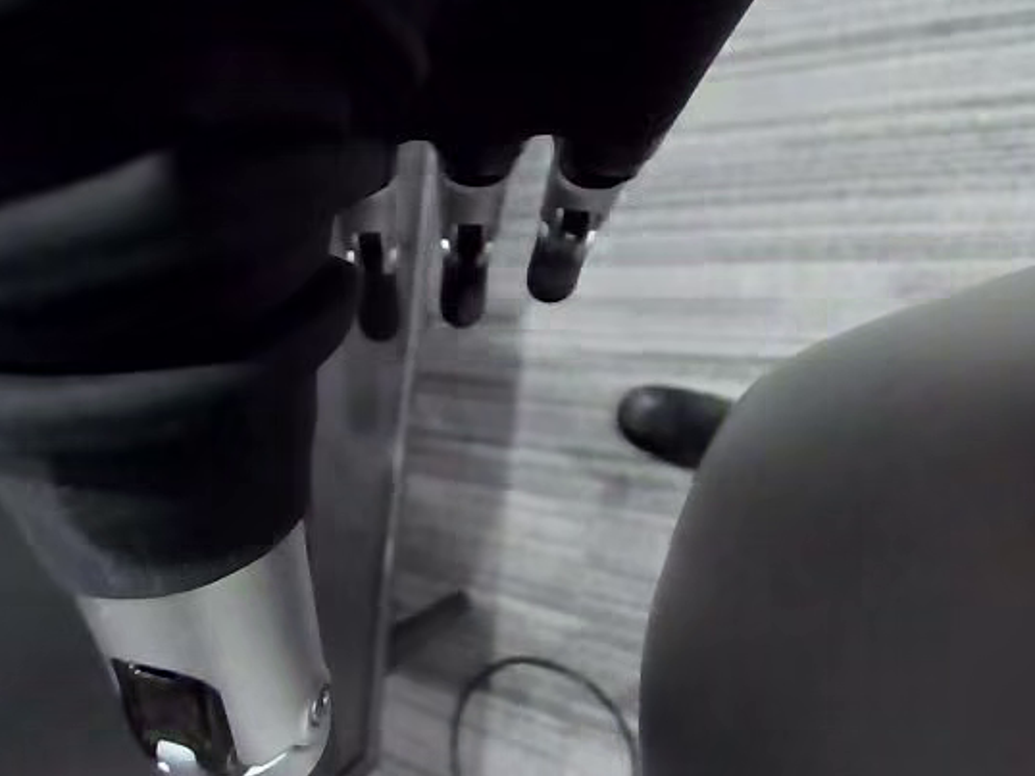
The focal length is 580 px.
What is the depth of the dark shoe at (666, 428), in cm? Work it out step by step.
Physical size ≈ 7.0 cm
Edge pixels: (656, 457), (681, 389)
Apparent size = √((681 - 656)² + (457 - 389)²) = 72 px
Distance = focal length · physical size / apparent size = 580 · 7.0 / 72 = 56.4 cm
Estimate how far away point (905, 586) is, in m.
0.12
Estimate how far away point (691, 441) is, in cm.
53.4
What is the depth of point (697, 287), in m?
0.55
